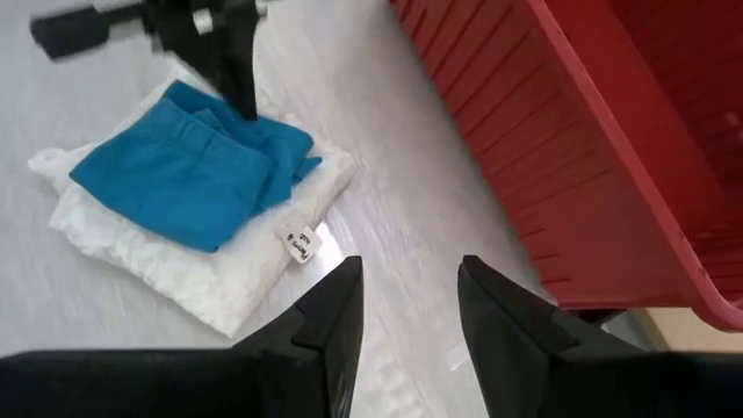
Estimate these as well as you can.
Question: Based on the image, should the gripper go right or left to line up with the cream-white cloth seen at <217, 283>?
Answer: left

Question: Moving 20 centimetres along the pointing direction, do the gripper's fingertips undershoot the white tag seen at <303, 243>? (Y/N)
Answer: Y

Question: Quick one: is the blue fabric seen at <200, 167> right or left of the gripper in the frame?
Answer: left

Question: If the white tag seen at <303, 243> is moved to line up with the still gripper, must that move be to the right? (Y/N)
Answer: Y

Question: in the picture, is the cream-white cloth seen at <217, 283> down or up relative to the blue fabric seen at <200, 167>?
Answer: down

